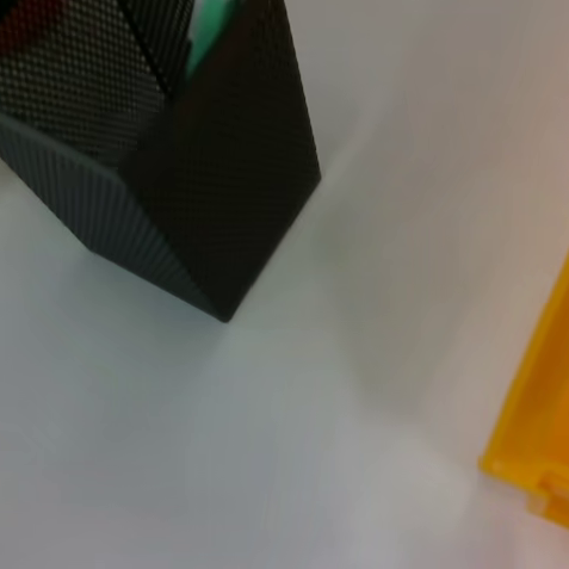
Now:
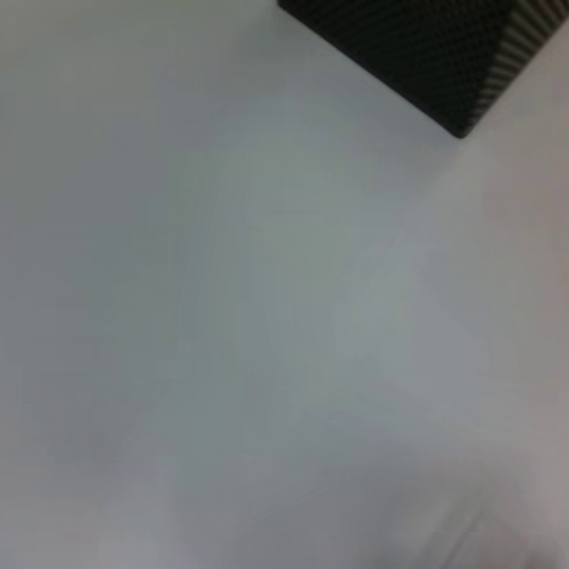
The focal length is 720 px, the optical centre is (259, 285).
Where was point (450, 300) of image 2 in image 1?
[229, 454]
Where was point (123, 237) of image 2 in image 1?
out of view
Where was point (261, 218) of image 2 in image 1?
[83, 414]
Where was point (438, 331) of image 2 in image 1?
[223, 481]
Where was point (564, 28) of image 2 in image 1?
[289, 235]
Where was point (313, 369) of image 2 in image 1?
[129, 531]
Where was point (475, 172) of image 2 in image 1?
[238, 350]
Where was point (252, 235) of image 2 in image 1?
[76, 429]
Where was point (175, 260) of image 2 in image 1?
[18, 460]
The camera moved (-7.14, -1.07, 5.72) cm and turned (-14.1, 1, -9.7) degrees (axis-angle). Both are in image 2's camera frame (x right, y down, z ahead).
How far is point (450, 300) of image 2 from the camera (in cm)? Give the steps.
Match in image 1: (229, 454)
Lens distortion: small
With the camera's turn undone = (229, 454) rotated by (14.1, -1, 9.7) degrees = (205, 266)
Disparity in x = 205 - 450 = -245 px
Pixels from centre = 205 - 259 = -54 px
Depth = (focal length · move right - pixels from centre · move ahead) / disparity = (720 · (-7.14) - (-54) · 5.72) / (-245) = (-5140.8 - (-308.88)) / (-245) = -4831.92 / (-245) = 19.7 cm
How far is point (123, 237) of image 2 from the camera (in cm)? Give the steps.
Match in image 1: out of view, so can't triangulate
Depth ≈ 21.5 cm
